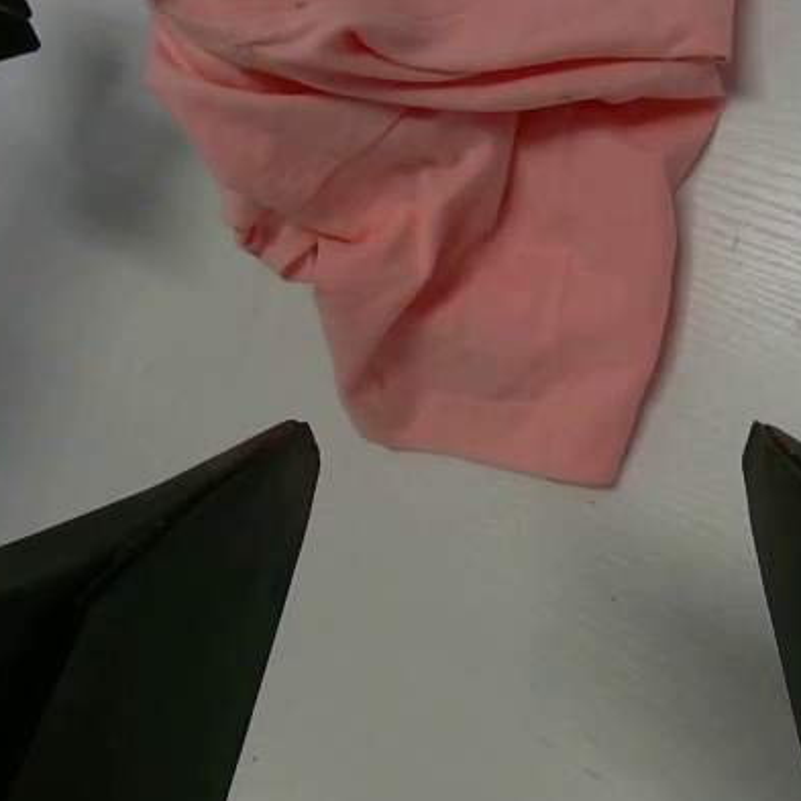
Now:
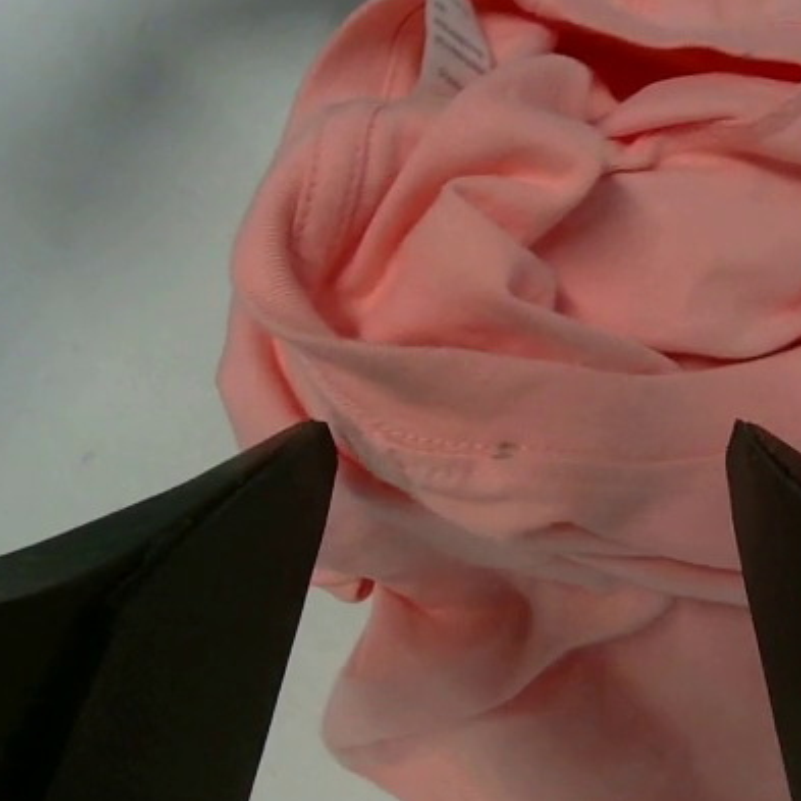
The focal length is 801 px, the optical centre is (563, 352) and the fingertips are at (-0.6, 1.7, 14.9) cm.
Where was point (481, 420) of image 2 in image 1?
out of view
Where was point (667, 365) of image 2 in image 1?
out of view
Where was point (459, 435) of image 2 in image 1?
[268, 5]
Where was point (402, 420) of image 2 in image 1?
[229, 8]
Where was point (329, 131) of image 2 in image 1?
out of view
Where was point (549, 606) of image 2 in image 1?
[426, 188]
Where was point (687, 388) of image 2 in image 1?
out of view
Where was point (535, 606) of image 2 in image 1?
[418, 194]
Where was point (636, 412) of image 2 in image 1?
out of view
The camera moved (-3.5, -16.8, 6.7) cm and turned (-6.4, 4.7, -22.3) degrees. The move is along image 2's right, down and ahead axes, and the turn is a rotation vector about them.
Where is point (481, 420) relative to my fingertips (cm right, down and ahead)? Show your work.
Same point in image 1: out of view, so can't triangulate
Depth by eye ~ 14.4 cm
Right of the camera = (x - centre x) * depth / focal length = (481 - 563) * 14.4 / 801 = -1.5 cm
Down from the camera = (y - centre y) * depth / focal length = (420 - 352) * 14.4 / 801 = 1.2 cm
From the fingertips = (right, down, depth) - fingertips = (-1.5, 1.2, 14.4) - (-0.6, 1.7, 14.9) = (-0.9, -0.5, -0.5) cm
Between the fingers? yes
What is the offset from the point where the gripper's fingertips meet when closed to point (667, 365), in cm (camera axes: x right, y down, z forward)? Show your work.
Same point in image 1: out of view, so can't triangulate
Depth by eye ~ 17.3 cm
Right of the camera = (x - centre x) * depth / focal length = (667 - 563) * 17.3 / 801 = 2.2 cm
Down from the camera = (y - centre y) * depth / focal length = (365 - 352) * 17.3 / 801 = 0.3 cm
From the fingertips = (right, down, depth) - fingertips = (2.2, 0.3, 17.3) - (-0.6, 1.7, 14.9) = (2.8, -1.4, 2.4) cm
Between the fingers? no
